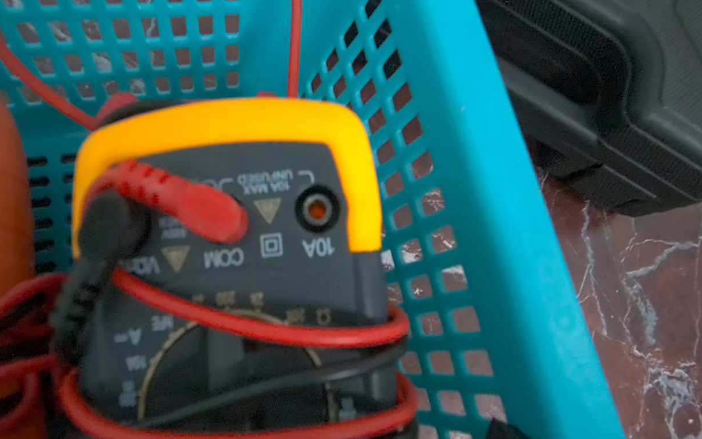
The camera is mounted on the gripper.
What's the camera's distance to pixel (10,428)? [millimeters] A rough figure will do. 86 millimetres
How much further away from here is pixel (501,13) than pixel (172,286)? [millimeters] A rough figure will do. 142 millimetres
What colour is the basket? Teal blue
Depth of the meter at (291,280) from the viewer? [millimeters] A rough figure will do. 75 millimetres
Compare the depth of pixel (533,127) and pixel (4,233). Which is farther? pixel (533,127)
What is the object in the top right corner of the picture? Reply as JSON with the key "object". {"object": "hard plastic case"}
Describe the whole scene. A yellow and dark grey multimeter sits upside down in a teal plastic basket with holes in its sides, with red and black test leads wrapped around it. Part of something orange shows at the left edge. Outside the basket there is a dark plastic case on a reddish-brown surface with white veins.
